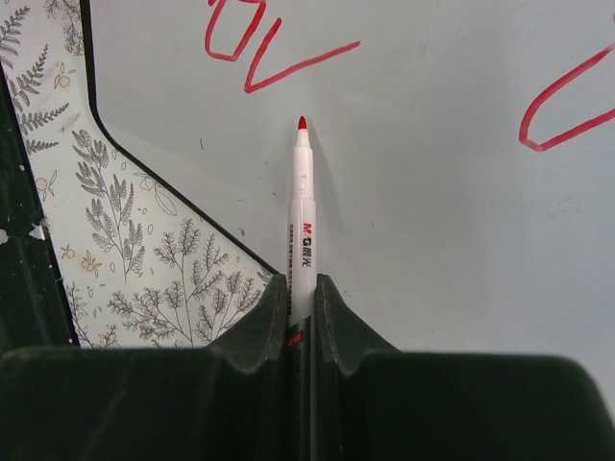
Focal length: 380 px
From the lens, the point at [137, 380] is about 31 millimetres away.
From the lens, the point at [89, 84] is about 255 millimetres away.
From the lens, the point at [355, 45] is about 128 millimetres away.
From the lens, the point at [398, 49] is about 121 millimetres away.
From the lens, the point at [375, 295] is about 211 millimetres away.
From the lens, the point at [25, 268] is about 261 millimetres away.
